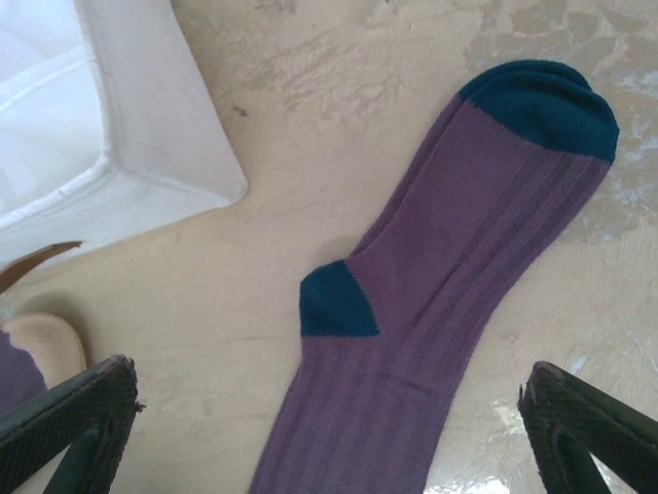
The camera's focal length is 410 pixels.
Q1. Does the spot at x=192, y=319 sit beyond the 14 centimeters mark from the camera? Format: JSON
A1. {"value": true}

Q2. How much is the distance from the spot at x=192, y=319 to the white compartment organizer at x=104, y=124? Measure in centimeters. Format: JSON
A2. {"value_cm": 13.7}

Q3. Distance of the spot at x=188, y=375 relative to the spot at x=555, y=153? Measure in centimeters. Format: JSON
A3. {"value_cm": 23.7}

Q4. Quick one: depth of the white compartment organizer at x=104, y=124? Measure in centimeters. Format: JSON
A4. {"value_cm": 14.4}

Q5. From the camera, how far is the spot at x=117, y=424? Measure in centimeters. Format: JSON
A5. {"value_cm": 8.7}

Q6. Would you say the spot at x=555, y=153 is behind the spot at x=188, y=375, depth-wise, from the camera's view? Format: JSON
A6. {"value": false}

